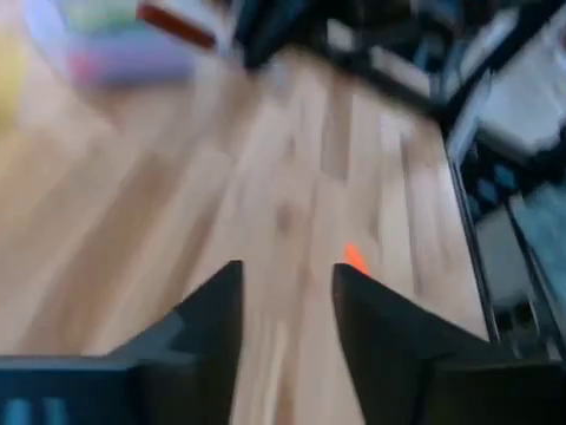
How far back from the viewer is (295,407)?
0.894 feet

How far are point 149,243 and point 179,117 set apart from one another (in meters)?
0.17

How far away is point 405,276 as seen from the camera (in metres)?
0.41

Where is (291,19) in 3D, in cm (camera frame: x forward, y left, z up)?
(20.9, -0.5, 10.5)

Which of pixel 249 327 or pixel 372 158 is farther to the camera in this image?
pixel 372 158

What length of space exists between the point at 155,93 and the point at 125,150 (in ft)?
0.33

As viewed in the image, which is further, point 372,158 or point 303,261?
point 372,158

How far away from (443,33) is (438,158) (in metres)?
0.46

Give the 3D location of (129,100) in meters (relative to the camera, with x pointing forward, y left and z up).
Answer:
(0.391, 0.161, 0.117)

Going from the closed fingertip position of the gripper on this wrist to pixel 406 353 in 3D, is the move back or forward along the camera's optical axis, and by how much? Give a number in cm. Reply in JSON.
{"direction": "back", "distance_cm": 4.3}

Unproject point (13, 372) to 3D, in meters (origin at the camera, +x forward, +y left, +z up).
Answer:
(0.032, 0.024, -0.014)

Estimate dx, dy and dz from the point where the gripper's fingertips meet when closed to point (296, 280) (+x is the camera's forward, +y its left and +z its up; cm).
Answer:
(23.5, -0.8, -4.1)

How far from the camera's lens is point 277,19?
20.7 cm

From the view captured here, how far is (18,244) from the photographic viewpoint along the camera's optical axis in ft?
0.83

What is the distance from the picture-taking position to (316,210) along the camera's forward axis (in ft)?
1.37

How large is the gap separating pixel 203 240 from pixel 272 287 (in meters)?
0.07

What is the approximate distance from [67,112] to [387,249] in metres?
0.35

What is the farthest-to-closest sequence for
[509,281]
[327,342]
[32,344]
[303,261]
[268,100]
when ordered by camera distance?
[268,100]
[509,281]
[303,261]
[327,342]
[32,344]

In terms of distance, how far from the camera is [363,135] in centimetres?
56.8

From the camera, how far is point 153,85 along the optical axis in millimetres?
424

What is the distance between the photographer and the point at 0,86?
27.2 centimetres

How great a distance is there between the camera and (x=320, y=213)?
416 mm

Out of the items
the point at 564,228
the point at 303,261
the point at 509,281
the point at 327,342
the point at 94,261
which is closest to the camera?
the point at 94,261

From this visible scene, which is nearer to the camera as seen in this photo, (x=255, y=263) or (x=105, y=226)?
(x=105, y=226)

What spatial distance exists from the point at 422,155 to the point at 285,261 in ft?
1.19

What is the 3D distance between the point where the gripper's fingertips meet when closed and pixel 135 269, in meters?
0.21

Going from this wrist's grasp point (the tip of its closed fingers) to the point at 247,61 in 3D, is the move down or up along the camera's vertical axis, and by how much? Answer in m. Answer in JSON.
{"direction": "up", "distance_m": 0.108}
